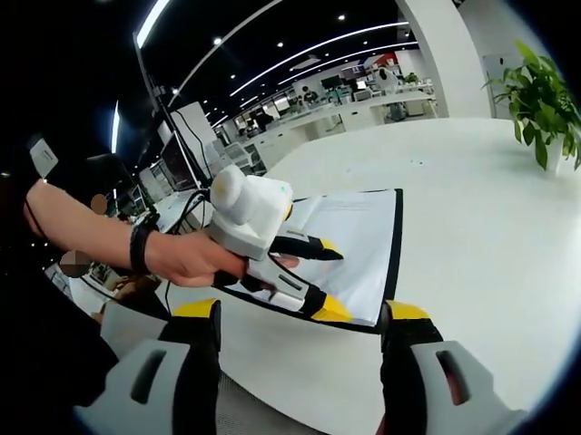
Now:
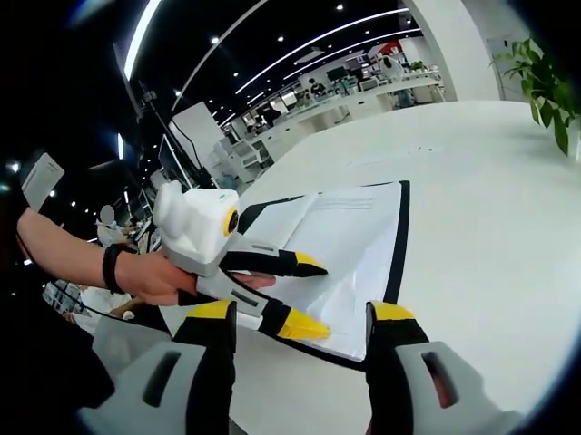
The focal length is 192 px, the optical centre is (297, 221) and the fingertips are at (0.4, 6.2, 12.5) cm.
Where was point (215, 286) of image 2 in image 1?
[265, 270]
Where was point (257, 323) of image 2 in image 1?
[299, 305]
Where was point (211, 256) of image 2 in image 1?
[271, 241]
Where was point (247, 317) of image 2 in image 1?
[290, 299]
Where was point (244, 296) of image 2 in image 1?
[289, 280]
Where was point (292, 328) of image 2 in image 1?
[327, 311]
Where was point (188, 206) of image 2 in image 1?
[256, 192]
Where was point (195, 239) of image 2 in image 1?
[258, 225]
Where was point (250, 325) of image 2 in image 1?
[291, 307]
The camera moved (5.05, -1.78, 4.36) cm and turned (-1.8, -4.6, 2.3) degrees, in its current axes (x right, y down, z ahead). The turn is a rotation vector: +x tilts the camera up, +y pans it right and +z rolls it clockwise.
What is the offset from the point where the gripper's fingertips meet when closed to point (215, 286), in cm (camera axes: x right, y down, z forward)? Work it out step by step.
In image 1: (265, 270)
Lens distortion: too large to triangulate
Depth by eye ≈ 15.4 cm
Right of the camera ≈ -7.4 cm
Down from the camera ≈ 5.9 cm
Offset = (right, down, depth) - fingertips = (-7.4, 5.9, 15.4) - (0.4, 6.2, 12.5) = (-7.8, -0.3, 2.9) cm
Is that point where the fingertips would close? no
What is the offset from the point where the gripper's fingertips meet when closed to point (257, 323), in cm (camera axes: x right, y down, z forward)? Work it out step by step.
In image 1: (299, 305)
Lens distortion: too large to triangulate
Depth by eye ≈ 14.5 cm
Right of the camera ≈ -3.4 cm
Down from the camera ≈ 8.7 cm
Offset = (right, down, depth) - fingertips = (-3.4, 8.7, 14.5) - (0.4, 6.2, 12.5) = (-3.8, 2.5, 2.0) cm
Is that point where the fingertips would close? no
